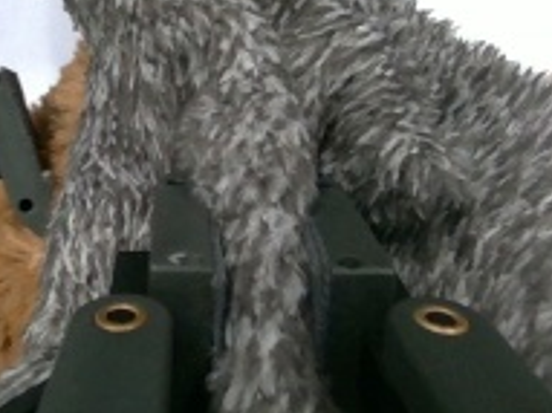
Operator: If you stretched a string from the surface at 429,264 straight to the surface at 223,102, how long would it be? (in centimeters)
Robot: 4.8 cm
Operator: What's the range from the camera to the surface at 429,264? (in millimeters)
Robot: 116 mm
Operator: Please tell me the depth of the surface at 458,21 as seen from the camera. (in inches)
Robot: 12.0 in
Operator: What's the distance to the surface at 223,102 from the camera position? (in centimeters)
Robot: 9.6 cm
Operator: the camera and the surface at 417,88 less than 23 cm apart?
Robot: yep
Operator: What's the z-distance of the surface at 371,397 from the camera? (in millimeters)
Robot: 78 mm
